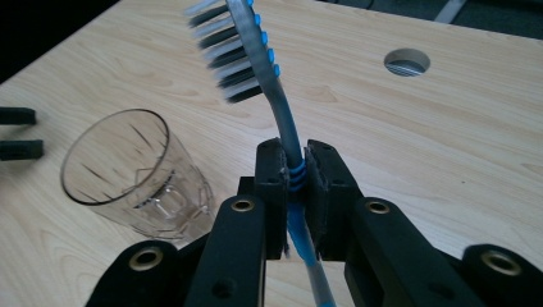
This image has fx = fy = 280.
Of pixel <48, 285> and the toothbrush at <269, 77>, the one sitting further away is pixel <48, 285>.
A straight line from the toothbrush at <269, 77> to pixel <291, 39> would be 33.7 centimetres long.
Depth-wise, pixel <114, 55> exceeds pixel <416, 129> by 17.4 centimetres.
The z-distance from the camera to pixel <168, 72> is 39.4 centimetres.
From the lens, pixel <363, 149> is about 27.0 centimetres away.
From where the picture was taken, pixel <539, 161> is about 23.3 centimetres away.
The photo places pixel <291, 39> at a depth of 38.5 centimetres.
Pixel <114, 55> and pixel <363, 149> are 41.3 centimetres apart.
